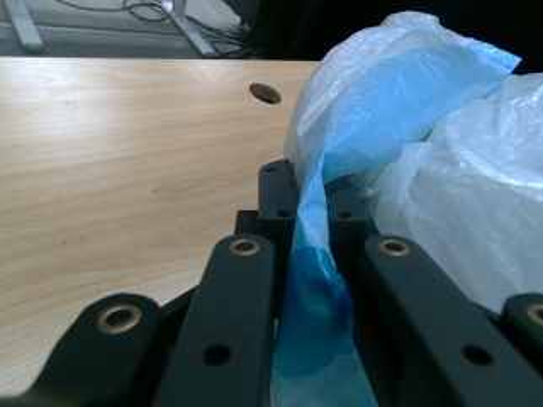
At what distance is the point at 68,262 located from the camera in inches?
10.14

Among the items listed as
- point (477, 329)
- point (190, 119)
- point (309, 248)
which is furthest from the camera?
point (190, 119)

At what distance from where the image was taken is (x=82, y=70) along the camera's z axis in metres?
0.403

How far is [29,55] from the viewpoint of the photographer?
53.43 inches

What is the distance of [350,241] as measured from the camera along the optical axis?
0.082 metres

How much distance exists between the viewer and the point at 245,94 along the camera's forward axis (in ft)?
1.633

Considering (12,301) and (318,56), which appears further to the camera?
(318,56)

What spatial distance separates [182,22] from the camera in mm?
1924

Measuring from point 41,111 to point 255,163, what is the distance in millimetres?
210

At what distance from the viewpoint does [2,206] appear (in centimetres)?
26.7

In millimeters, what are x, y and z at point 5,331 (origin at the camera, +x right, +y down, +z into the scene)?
(-156, 75, 216)

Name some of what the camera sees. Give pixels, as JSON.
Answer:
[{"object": "blue film", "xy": [311, 280]}]

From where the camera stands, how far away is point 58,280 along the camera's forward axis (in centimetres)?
24.6

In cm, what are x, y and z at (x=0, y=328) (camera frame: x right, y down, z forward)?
(-15.9, 7.3, 21.6)

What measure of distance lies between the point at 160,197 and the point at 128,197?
0.027m

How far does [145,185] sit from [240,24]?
2218 millimetres

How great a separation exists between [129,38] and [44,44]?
37.8 centimetres

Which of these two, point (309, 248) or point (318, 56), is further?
point (318, 56)
